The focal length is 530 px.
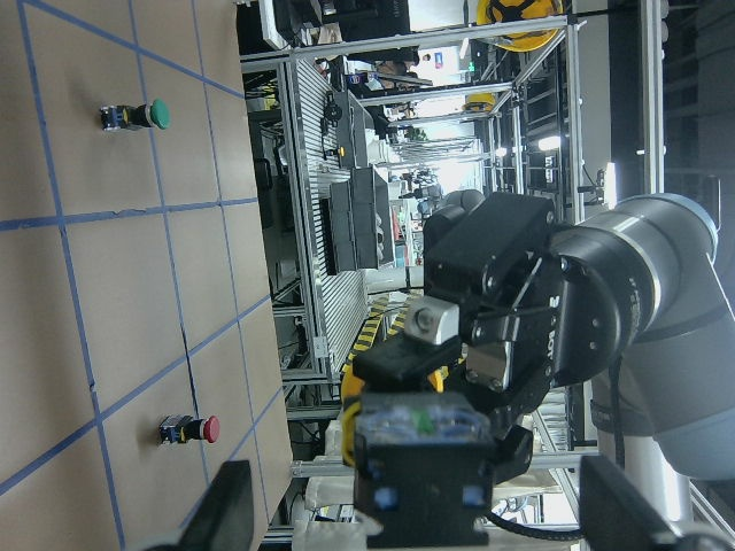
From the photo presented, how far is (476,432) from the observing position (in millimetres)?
230

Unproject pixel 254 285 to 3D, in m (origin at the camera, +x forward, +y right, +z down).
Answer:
(1.203, -0.268, 0.024)

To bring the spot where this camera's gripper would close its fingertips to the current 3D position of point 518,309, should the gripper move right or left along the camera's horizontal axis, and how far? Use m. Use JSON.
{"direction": "right", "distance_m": 0.059}

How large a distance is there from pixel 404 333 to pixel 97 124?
0.597m

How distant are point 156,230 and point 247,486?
0.737 m

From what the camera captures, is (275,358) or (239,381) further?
(275,358)

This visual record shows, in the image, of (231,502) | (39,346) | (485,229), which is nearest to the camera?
(231,502)

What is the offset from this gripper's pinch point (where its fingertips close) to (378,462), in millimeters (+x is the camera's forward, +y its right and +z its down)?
(63, -9, 20)

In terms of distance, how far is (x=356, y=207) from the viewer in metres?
2.124

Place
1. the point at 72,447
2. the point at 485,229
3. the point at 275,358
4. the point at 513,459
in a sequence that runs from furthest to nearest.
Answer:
the point at 275,358 → the point at 72,447 → the point at 513,459 → the point at 485,229

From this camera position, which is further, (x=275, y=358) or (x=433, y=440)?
(x=275, y=358)

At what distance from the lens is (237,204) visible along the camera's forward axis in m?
1.126

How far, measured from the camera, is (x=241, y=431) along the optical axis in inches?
42.49

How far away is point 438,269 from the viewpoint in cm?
23.8

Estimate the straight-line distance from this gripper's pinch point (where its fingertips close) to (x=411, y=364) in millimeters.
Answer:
83

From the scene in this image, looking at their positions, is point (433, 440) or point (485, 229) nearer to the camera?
point (433, 440)

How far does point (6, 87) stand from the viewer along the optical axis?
1.741ft

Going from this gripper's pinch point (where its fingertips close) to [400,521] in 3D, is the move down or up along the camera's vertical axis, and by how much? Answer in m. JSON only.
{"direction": "down", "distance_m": 0.052}

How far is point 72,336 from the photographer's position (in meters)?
0.610

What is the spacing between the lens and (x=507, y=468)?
0.927 feet

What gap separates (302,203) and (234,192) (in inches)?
27.57

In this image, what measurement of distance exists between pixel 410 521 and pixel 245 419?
0.932 m

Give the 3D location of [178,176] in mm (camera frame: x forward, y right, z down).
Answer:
(879, -321, -163)

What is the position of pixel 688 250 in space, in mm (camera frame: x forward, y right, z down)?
(366, 218, -16)

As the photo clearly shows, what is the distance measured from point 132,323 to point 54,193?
0.210m

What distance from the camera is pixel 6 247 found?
0.521 metres

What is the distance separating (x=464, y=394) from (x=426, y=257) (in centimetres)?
7.8
